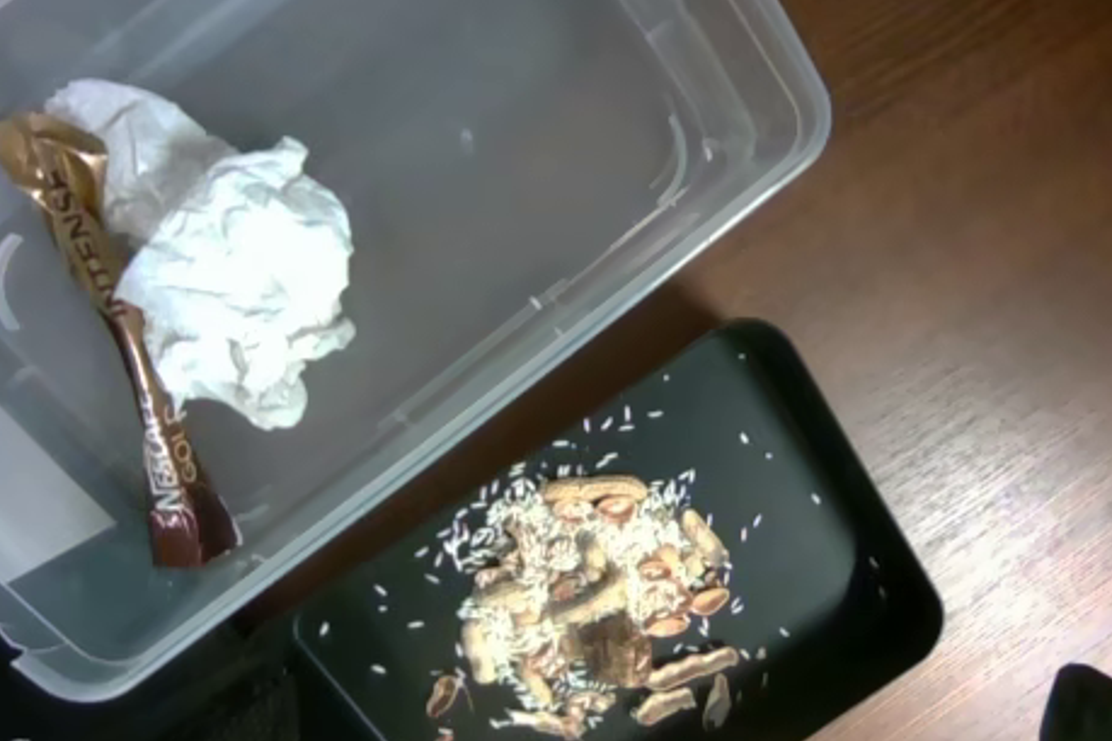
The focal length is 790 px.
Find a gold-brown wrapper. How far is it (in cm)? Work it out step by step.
Location: (49, 153)
Edge pixels: (29, 114), (214, 558)
Size in the image = √((214 − 29)² + (558 − 114)²) = 481 px
True size ≈ 17.3 cm
Depth = focal length × true size ÷ size in the image = 790 × 17.3 ÷ 481 = 28.4 cm
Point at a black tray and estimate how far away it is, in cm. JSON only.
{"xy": [829, 582], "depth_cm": 39.9}
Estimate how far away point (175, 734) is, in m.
0.073
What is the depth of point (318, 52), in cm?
32.4
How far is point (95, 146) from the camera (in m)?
0.275
